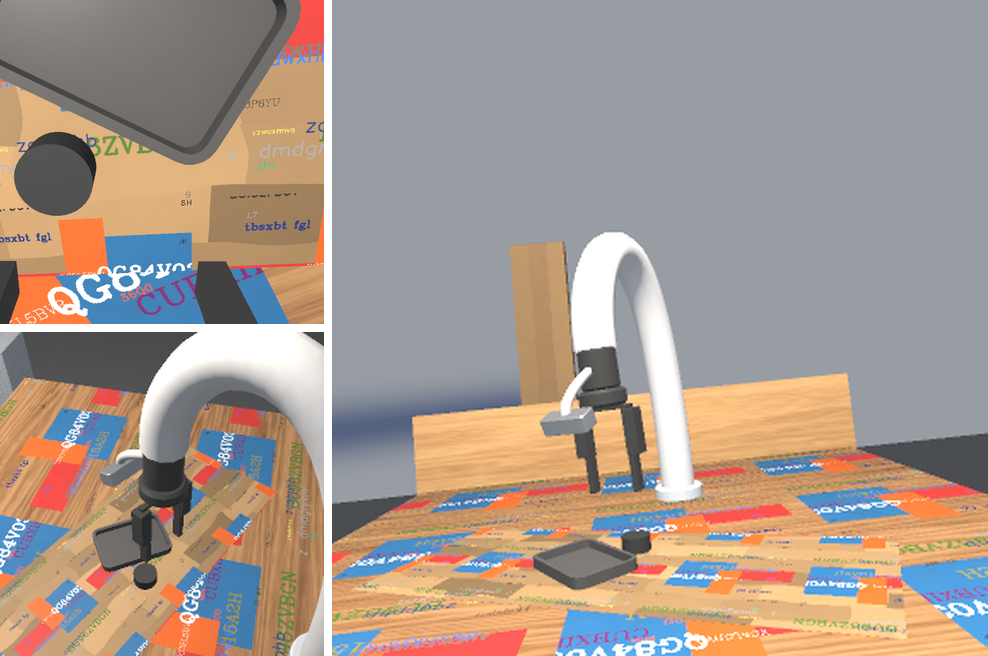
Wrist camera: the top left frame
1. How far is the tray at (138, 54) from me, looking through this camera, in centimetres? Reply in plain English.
The tray at (138, 54) sits 16.1 centimeters from the camera.
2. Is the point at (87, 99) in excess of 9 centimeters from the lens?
Yes
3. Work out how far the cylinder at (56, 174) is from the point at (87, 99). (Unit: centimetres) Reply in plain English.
distance from the cylinder at (56, 174) to the point at (87, 99) is roughly 4.1 centimeters
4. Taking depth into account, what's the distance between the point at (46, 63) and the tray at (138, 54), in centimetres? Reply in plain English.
A straight line from the point at (46, 63) to the tray at (138, 54) would be 4.5 centimeters long.
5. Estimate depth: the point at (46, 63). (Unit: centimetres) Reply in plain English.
The depth of the point at (46, 63) is 15.7 centimeters.
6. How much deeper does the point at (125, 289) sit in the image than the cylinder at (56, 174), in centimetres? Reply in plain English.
Depth-wise, the point at (125, 289) exceeds the cylinder at (56, 174) by 5.7 centimeters.
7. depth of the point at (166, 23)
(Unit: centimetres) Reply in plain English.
The distance from the camera to the point at (166, 23) comes out to 15.7 centimeters.
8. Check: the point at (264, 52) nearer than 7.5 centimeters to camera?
No
